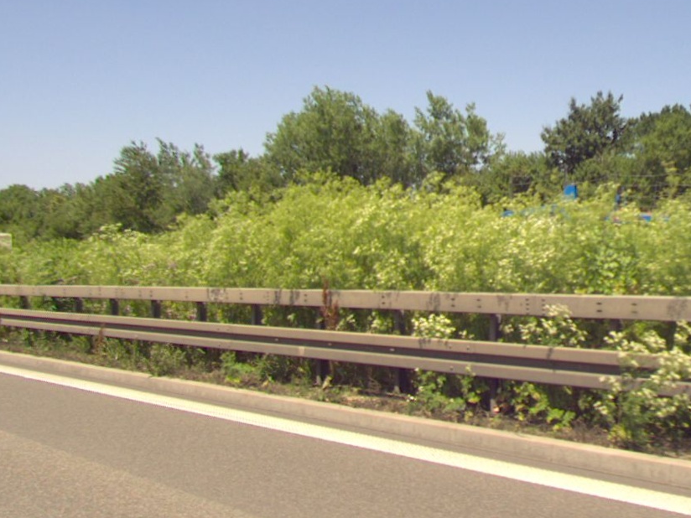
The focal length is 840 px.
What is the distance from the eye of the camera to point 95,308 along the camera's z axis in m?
14.9

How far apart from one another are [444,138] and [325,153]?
952cm

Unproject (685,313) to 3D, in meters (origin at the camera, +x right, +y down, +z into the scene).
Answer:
(2.54, 0.40, 5.94)

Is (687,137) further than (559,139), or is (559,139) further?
(559,139)

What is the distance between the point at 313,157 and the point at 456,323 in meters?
46.5

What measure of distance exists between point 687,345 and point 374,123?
146ft

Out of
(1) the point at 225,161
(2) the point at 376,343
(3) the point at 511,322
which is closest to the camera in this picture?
(3) the point at 511,322

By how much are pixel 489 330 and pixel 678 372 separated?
247cm

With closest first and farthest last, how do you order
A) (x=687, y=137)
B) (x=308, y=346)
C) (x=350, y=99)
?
(x=308, y=346) < (x=687, y=137) < (x=350, y=99)

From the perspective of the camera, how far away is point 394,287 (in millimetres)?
8799

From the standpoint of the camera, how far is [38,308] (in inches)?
672

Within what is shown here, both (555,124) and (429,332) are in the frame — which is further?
(555,124)

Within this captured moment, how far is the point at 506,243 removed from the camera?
7.74 metres

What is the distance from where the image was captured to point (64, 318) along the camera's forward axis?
1423cm

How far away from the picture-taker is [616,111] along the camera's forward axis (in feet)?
125

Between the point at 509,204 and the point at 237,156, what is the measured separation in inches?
2349

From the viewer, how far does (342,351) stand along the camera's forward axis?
28.8ft

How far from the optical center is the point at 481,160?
4654 centimetres

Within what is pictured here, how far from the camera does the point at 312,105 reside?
53.5 metres

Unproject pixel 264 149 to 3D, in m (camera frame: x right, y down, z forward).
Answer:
(-5.16, -7.07, 57.54)

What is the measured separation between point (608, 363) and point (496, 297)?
138cm

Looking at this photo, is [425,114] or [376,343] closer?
[376,343]

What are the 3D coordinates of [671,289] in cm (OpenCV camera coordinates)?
(257, 24, 631)
